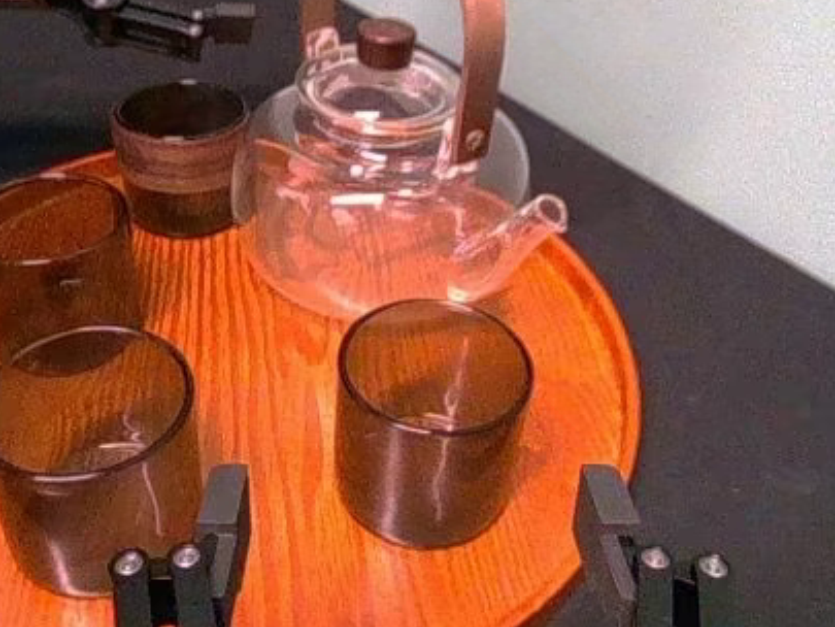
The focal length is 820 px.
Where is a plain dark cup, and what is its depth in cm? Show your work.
Pixel: (433, 372)
Edge pixels: (427, 548), (438, 302)
Apparent size = √((438 - 427)² + (548 - 302)²) = 246 px
Actual size ≈ 8.5 cm
Depth = focal length · actual size / apparent size = 820 · 8.5 / 246 = 28.3 cm
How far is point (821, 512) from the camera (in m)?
0.306
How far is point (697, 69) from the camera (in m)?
0.464
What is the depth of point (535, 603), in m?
0.249
